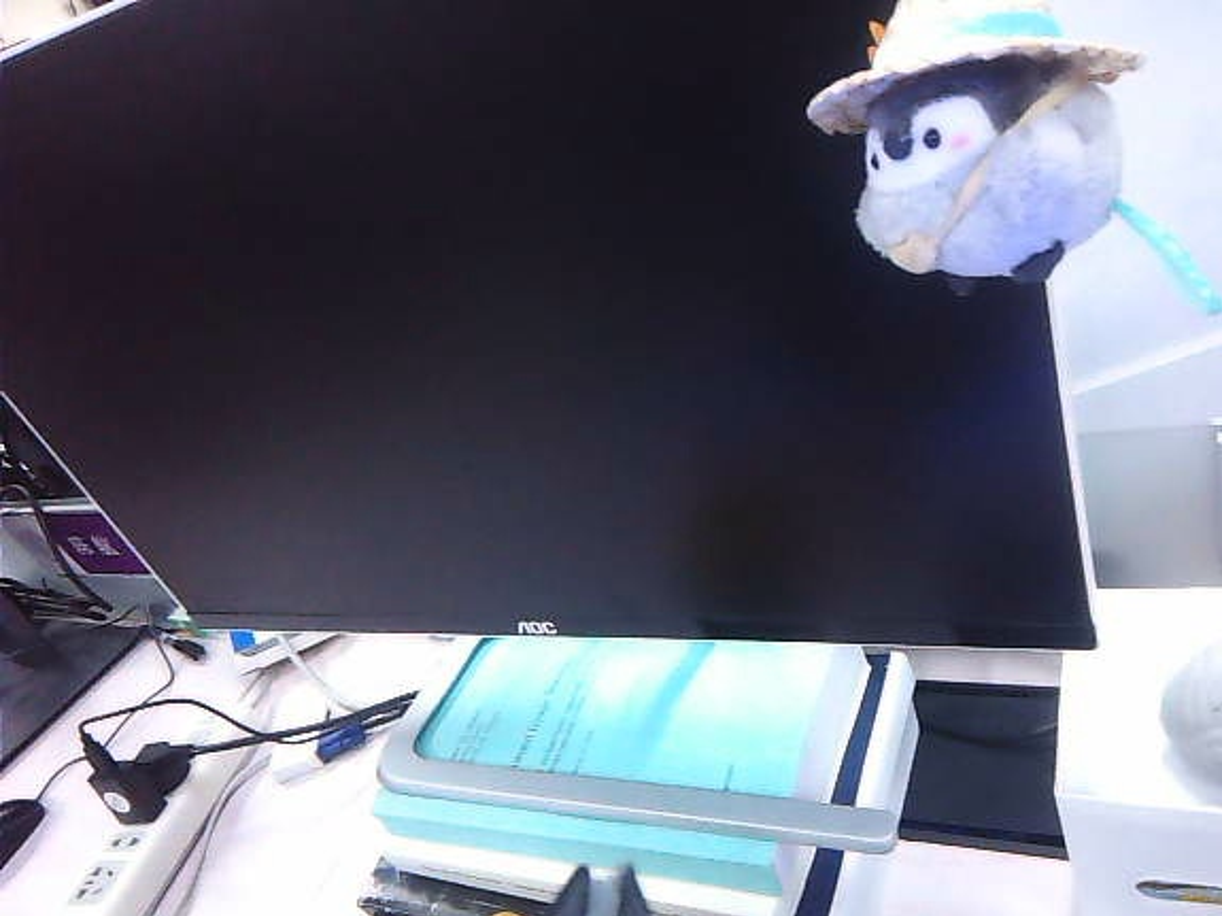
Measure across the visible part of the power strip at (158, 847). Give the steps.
True size ≈ 5.1 cm
Opposite edges: (125, 825), (181, 863)
Size in the image = sqrt((181 - 125)^2 + (863 - 825)^2) = 68 px
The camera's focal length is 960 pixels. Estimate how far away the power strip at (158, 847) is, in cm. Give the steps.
Depth = focal length * true size / size in the image = 960 * 5.1 / 68 = 72.0 cm
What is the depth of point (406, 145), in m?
0.326
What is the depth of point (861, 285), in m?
0.307
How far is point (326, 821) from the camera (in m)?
0.711
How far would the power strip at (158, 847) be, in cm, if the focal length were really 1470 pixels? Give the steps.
Depth = focal length * true size / size in the image = 1470 * 5.1 / 68 = 110.2 cm
